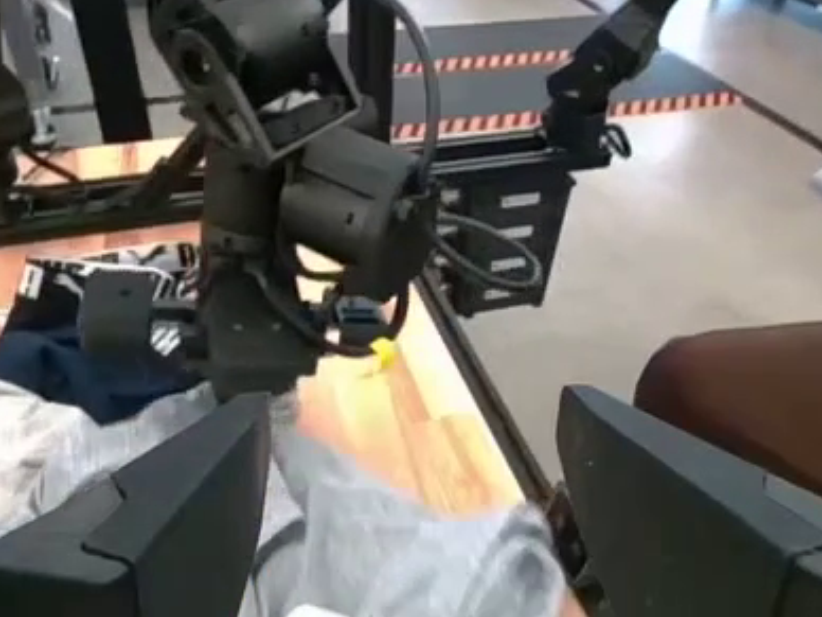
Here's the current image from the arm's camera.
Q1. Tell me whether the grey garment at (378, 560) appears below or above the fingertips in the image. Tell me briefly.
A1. In the image, the grey garment at (378, 560) is below the fingertips.

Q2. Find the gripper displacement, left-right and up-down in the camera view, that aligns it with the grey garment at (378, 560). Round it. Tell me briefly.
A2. Just 0 centimeters left and 24 centimeters down.

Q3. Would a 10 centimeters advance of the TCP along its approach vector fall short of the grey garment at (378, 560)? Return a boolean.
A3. True

